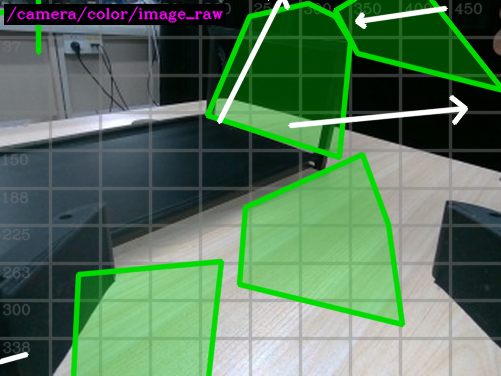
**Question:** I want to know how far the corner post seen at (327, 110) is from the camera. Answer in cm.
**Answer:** ~35.4 centimeters

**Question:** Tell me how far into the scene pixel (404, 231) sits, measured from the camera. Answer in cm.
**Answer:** ~29.6 centimeters

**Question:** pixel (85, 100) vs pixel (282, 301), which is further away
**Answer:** pixel (85, 100)

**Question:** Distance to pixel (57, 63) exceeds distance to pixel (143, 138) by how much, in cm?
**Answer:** ~99.2 centimeters

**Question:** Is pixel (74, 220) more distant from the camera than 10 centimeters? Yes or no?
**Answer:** no

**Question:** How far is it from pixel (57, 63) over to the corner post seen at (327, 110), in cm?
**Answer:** ~145.6 centimeters

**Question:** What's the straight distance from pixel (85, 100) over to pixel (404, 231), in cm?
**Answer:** ~163.1 centimeters

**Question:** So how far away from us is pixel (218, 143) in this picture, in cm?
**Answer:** ~42.6 centimeters

